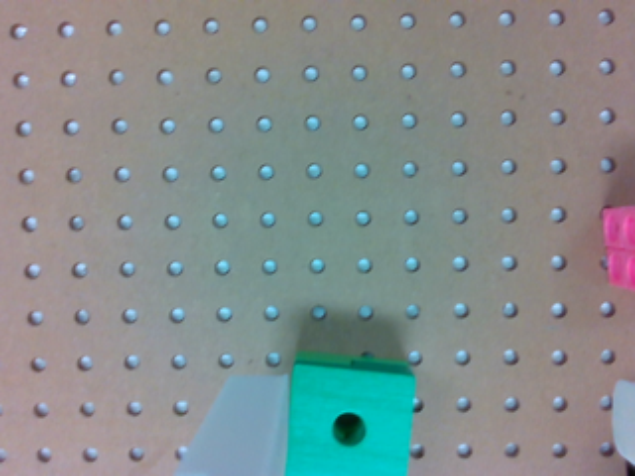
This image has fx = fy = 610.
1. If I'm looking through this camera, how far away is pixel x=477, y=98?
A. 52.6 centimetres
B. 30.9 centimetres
B
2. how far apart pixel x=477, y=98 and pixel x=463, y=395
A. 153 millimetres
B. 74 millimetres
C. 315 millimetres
A
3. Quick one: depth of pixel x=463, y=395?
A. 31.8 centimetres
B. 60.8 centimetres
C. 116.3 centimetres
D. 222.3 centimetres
A
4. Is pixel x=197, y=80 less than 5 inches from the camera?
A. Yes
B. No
B
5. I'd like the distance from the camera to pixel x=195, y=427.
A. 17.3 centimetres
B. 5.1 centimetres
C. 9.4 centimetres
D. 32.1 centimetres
D
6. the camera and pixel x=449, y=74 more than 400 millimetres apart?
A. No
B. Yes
A
